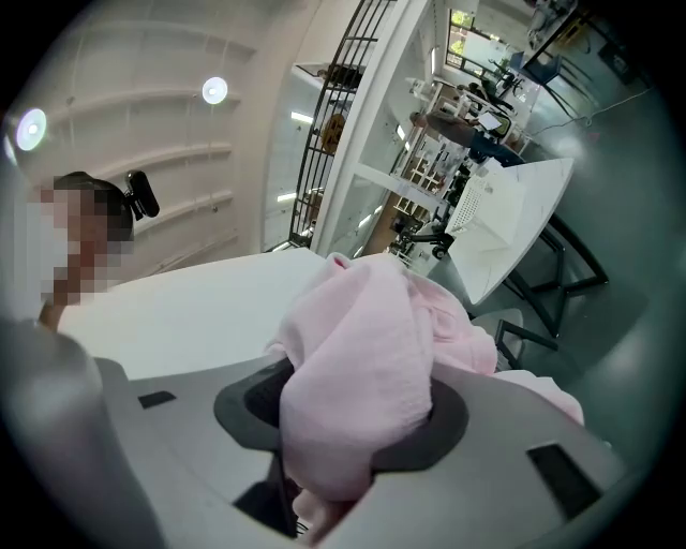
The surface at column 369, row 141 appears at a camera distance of 2.7m.
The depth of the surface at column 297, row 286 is 1.5m.
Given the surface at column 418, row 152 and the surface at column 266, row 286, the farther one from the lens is the surface at column 418, row 152.
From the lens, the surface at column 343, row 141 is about 2.6m away.
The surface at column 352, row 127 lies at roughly 2.4m from the camera.
